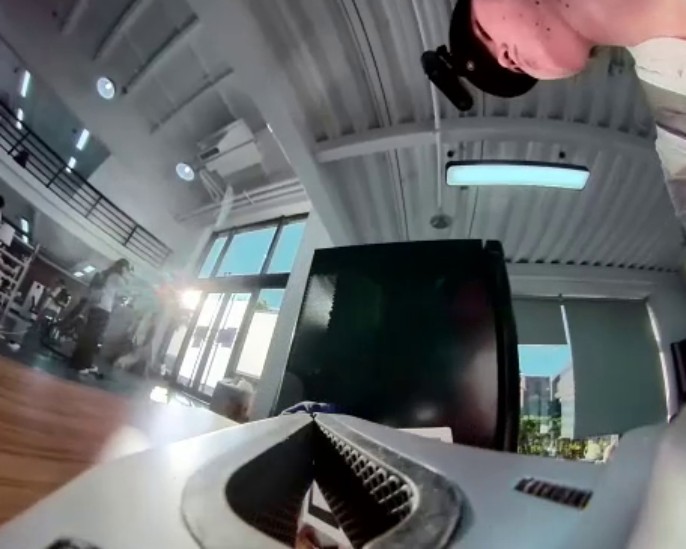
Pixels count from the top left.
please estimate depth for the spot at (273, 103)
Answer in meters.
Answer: approx. 1.445 m
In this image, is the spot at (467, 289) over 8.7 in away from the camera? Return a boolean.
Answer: true
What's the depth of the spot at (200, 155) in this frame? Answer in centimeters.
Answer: approx. 434.5 cm
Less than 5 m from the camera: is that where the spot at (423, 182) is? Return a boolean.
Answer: true
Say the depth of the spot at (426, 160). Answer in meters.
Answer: approx. 1.983 m
